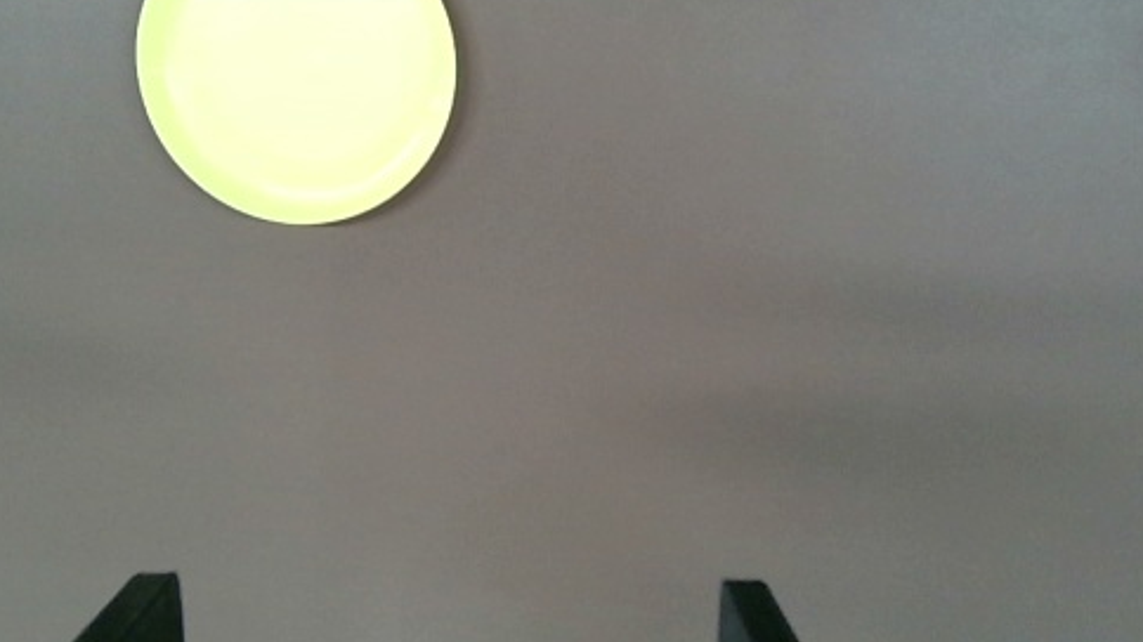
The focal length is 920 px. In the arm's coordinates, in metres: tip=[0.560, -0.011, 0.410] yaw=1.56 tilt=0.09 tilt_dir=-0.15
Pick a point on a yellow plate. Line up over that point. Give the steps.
Yellow plate: pixel (296, 62)
Spot straight below the gripper: (504, 233)
Offset right in the image ~ -0.122 m
Offset up in the image ~ 0.104 m
Image right, in the arm's axes = (cos(yaw), sin(yaw)) = (cos(1.56), sin(1.56)) = (0.011, 1.000)
Image up, in the arm's axes = (-sin(yaw), cos(yaw)) = (-1.000, 0.011)
Move = offset right * image right + offset up * image up = -0.122 * (0.011, 1.000) + 0.104 * (-1.000, 0.011) = (-0.105, -0.121) m
New position = tip + move = (0.560, -0.011) + (-0.105, -0.121) = (0.455, -0.132) m
Length of the move = sqrt((-0.105)**2 + (-0.121)**2) = 0.160 m
Lined up to begin with (within 0.02 m)? 0.160 >= 0.02, so no
